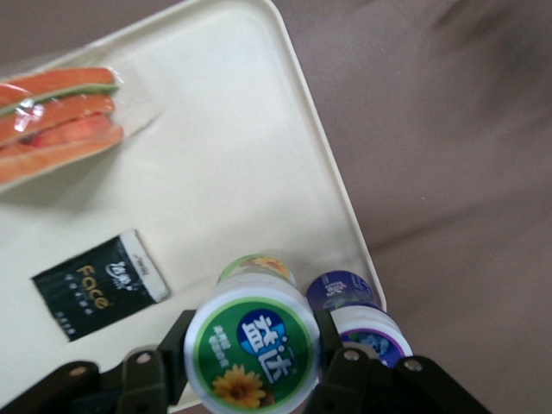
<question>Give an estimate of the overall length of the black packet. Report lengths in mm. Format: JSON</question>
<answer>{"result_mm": 74}</answer>
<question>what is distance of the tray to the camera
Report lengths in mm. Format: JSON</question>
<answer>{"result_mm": 240}</answer>
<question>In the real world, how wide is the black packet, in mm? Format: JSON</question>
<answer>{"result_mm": 52}</answer>
